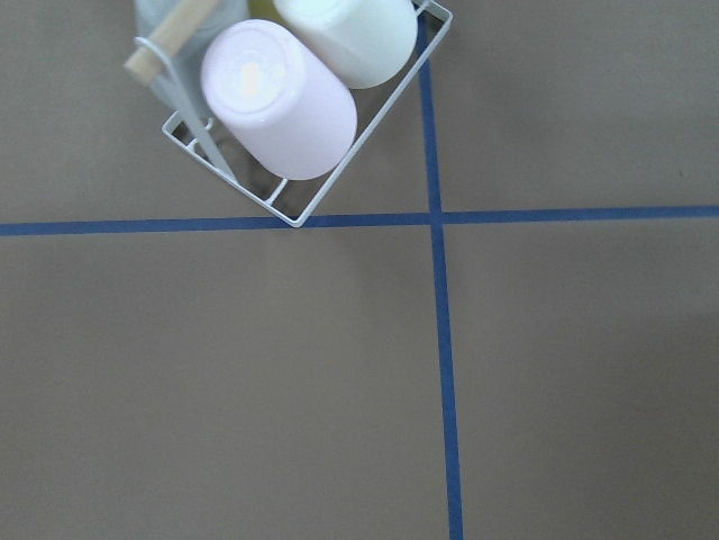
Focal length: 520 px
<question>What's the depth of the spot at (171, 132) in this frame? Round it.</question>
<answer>The depth is 0.43 m.</answer>
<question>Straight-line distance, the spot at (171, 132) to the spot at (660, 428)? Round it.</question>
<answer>~0.45 m</answer>
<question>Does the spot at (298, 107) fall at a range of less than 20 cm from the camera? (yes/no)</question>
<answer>No.</answer>
